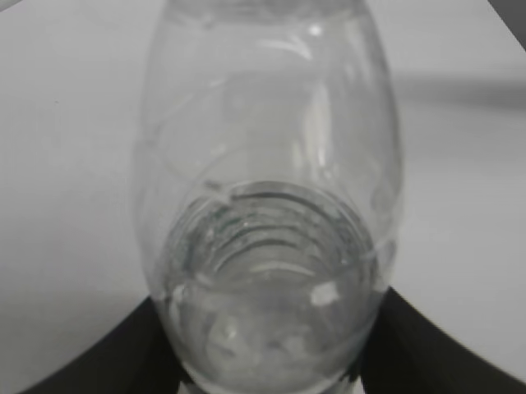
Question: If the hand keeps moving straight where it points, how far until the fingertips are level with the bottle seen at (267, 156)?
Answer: 6.3 inches ahead.

